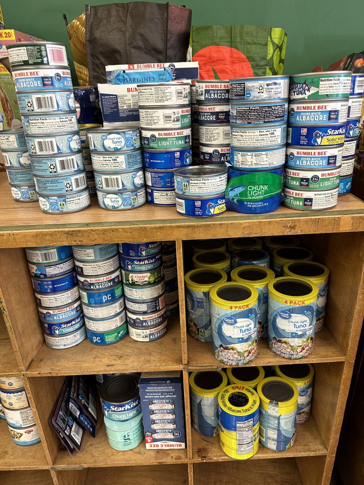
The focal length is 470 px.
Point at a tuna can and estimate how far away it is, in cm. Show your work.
Location: (291, 316)
Opposite edges: (291, 358), (292, 276)
Apparent span = sqrt((292 - 291)^2 + (358 - 276)^2) = 82 px
True span ≈ 13.9 cm
Depth = focal length * true span / apparent span = 470 * 13.9 / 82 = 79.7 cm
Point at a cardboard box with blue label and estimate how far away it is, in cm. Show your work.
Location: (162, 409)
Opposite edges: (159, 372), (166, 447)
Apparent span = sqrt((166 - 159)^2 + (447 - 372)^2) = 75 px
True span ≈ 14.5 cm
Depth = focal length * true span / apparent span = 470 * 14.5 / 75 = 90.9 cm
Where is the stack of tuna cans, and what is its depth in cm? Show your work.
Location: (50, 125)
Opposite edges: (34, 42), (66, 211)
Apparent span = sqrt((66 - 34)^2 + (211 - 42)^2) = 172 px
True span ≈ 26.7 cm
Depth = focal length * true span / apparent span = 470 * 26.7 / 172 = 73.0 cm
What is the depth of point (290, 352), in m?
0.812
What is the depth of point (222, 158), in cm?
78.9
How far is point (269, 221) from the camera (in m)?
0.722
